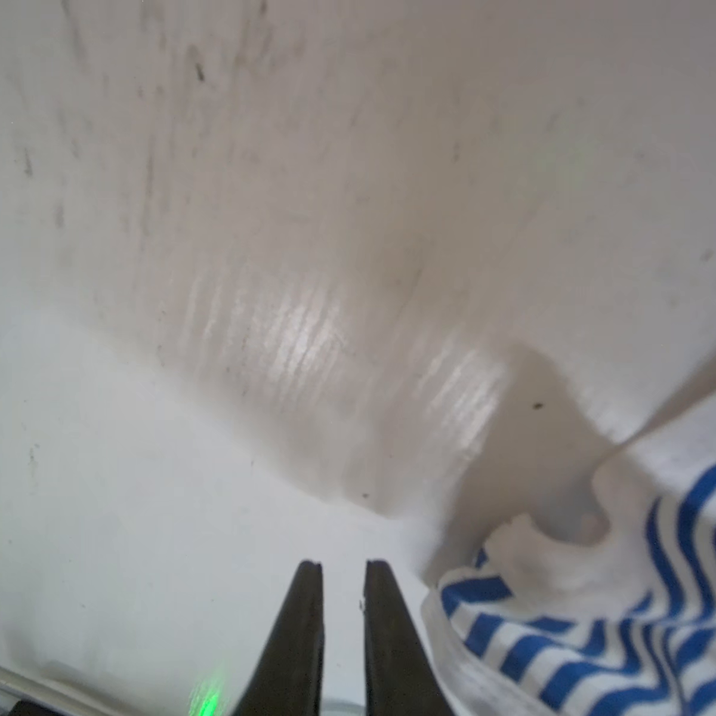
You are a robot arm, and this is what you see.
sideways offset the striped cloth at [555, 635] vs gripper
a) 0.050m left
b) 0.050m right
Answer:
b
